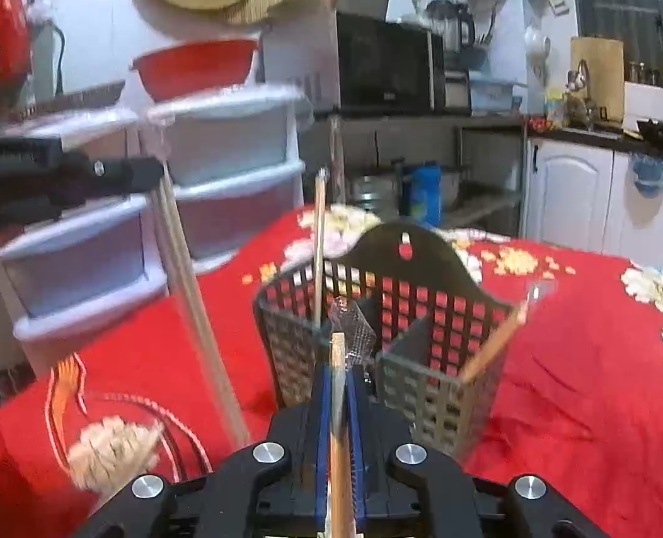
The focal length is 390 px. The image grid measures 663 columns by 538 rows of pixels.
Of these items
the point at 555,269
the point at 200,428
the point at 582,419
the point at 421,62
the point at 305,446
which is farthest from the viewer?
the point at 421,62

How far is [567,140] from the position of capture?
142.0 cm

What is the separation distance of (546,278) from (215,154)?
63.9 centimetres

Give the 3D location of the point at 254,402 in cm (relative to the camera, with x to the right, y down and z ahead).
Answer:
(-7.0, 12.1, 33.4)

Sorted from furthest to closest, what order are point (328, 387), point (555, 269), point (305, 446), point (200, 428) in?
point (555, 269), point (200, 428), point (328, 387), point (305, 446)

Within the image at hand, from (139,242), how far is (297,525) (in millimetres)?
761

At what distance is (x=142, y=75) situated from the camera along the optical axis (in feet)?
2.264

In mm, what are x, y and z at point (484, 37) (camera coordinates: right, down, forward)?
(802, -1233, 1664)

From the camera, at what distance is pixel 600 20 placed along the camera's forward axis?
153.2 cm

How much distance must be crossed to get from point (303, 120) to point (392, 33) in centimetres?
37.8

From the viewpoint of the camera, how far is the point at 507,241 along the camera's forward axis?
610 millimetres

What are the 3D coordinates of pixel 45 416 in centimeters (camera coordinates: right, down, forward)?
(-30.4, 15.2, 30.4)

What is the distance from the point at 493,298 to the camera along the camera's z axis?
239 millimetres

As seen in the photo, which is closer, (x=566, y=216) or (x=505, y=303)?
(x=505, y=303)

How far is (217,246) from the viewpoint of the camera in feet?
2.659

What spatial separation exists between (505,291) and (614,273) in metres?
0.202

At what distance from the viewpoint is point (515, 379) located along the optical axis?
0.317 meters

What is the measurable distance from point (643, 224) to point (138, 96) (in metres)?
1.905

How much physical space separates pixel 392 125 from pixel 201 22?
62.5cm

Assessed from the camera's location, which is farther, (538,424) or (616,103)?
(616,103)

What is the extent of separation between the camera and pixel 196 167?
72.4 cm

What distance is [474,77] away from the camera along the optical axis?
1255 mm

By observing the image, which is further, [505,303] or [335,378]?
[505,303]
